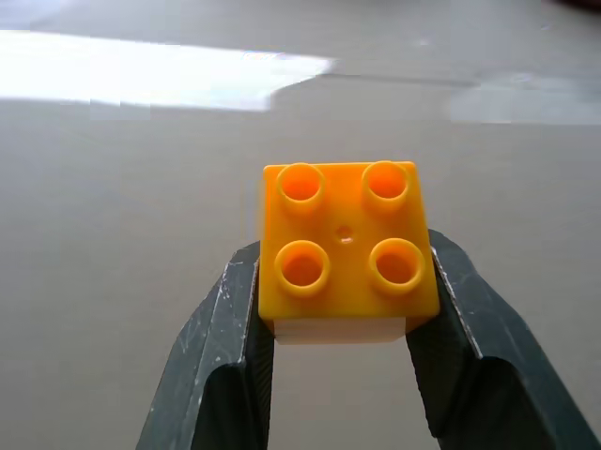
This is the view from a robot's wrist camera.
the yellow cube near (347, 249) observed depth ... 0.072 meters
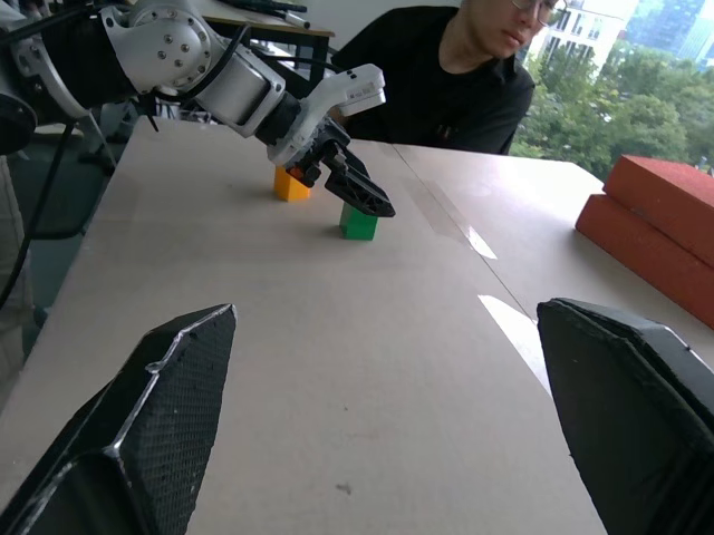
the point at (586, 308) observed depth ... 0.086 meters
